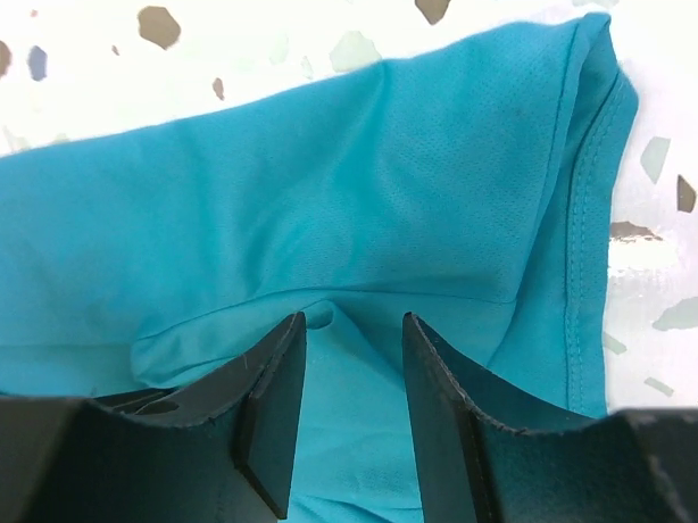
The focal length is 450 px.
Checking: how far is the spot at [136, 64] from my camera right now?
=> About 194 mm
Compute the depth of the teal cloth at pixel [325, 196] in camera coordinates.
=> About 176 mm
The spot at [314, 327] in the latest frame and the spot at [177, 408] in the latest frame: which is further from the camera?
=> The spot at [314, 327] in the latest frame
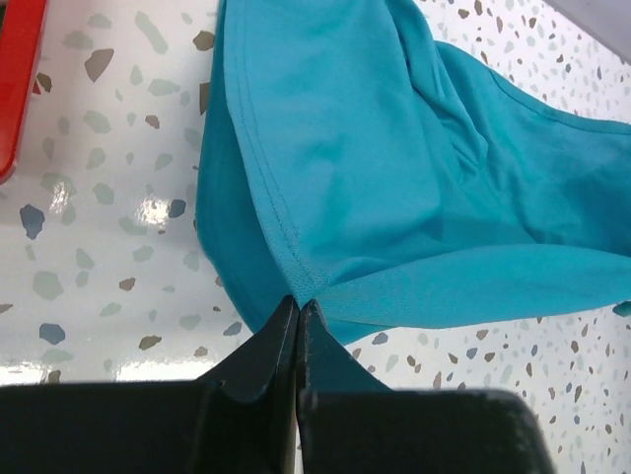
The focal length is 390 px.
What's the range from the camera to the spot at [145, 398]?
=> About 33 mm
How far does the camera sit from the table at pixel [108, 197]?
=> About 265 mm
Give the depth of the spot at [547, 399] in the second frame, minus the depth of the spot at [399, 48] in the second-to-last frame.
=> 348 mm
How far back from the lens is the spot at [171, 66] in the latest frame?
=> About 288 mm
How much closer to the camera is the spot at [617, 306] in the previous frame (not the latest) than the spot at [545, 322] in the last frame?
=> 349 mm
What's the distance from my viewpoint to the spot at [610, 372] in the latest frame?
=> About 590 mm
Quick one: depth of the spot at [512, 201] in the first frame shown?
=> About 143 mm
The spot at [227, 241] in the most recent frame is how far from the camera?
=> About 276 mm
